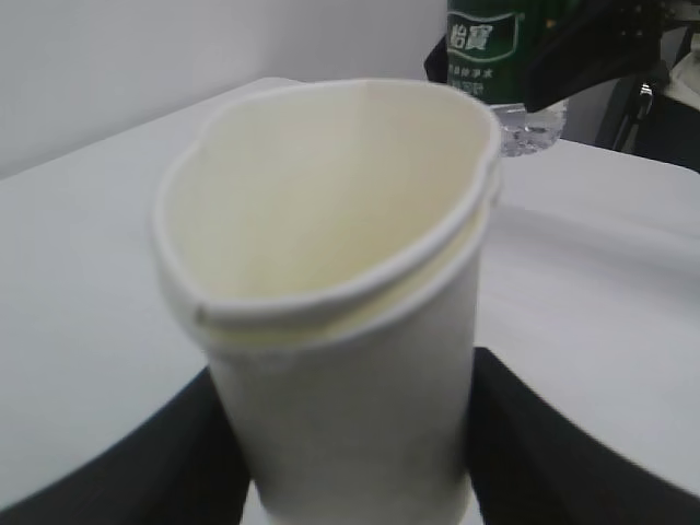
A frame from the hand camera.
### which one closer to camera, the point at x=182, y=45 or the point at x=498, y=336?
the point at x=498, y=336

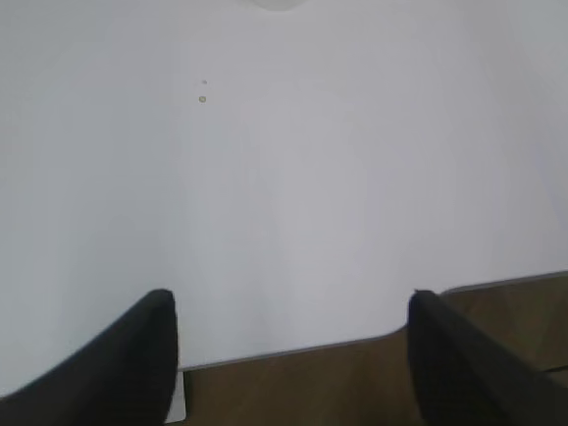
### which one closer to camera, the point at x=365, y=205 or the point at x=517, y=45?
the point at x=365, y=205

